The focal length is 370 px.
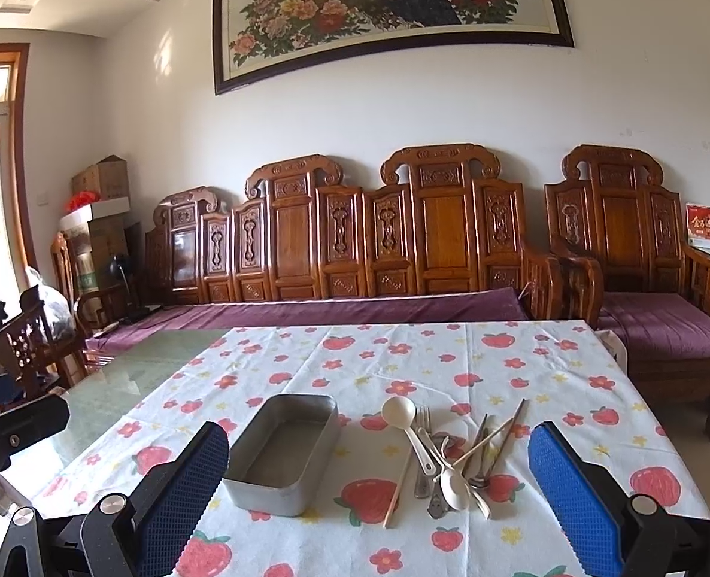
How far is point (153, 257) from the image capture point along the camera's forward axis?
79.52 inches

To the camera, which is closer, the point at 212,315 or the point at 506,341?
the point at 506,341

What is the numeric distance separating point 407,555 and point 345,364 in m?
0.490

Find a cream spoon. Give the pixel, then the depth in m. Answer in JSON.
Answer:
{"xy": [401, 412], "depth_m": 0.562}

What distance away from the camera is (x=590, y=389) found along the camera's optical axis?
0.543 m

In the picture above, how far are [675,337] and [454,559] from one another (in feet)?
3.307

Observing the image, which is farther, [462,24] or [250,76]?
[250,76]

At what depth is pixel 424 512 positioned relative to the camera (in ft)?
1.219

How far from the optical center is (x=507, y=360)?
70.2 centimetres

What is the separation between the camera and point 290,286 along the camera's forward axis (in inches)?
69.01

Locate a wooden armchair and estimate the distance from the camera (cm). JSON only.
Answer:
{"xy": [651, 280], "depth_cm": 123.4}

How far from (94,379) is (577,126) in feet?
6.726

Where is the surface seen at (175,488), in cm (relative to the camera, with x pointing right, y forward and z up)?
(-4.5, 7.2, -4.7)

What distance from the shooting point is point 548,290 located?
1.003 metres

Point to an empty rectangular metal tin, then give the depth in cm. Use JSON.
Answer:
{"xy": [284, 452], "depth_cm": 51.4}

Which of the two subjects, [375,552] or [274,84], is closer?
[375,552]

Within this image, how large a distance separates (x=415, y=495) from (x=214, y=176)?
6.272ft

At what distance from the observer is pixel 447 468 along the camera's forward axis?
1.344 feet

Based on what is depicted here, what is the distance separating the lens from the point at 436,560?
11.87 inches

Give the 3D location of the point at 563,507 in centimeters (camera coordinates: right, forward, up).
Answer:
(5.5, 7.3, -5.7)
